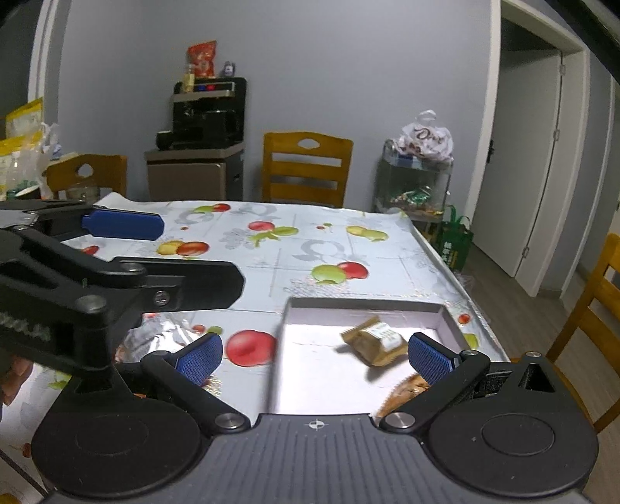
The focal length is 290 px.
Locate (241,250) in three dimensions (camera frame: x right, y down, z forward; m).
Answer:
(-0.130, -0.026, 0.496)

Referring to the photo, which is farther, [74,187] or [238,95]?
[238,95]

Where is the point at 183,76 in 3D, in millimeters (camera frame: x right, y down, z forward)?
(-739, -1053, 1234)

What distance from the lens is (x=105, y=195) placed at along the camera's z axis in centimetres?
70.3

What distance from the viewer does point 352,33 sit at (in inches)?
44.55

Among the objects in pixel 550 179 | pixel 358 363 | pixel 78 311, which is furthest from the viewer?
pixel 550 179

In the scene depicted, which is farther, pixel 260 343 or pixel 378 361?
pixel 260 343

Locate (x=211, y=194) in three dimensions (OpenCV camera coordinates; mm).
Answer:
(-453, -310, 1176)

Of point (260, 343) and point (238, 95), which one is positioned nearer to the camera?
point (260, 343)

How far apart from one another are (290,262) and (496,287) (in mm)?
2088

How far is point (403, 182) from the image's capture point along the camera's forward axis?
138.7 cm

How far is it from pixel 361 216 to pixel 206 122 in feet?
3.320

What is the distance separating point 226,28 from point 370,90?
86.7 centimetres

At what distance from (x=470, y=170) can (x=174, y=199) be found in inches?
62.53

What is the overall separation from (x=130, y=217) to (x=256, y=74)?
4.795 feet

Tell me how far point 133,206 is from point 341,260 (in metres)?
0.587

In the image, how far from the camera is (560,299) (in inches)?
72.69

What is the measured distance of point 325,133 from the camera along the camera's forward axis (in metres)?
1.401

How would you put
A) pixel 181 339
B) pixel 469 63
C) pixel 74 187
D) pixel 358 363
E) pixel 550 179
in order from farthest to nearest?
pixel 550 179, pixel 469 63, pixel 74 187, pixel 358 363, pixel 181 339

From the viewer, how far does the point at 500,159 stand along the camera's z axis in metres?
2.152

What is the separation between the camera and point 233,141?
1335 millimetres

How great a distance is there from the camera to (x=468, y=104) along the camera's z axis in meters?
1.273

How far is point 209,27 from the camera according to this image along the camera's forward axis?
43.38 inches
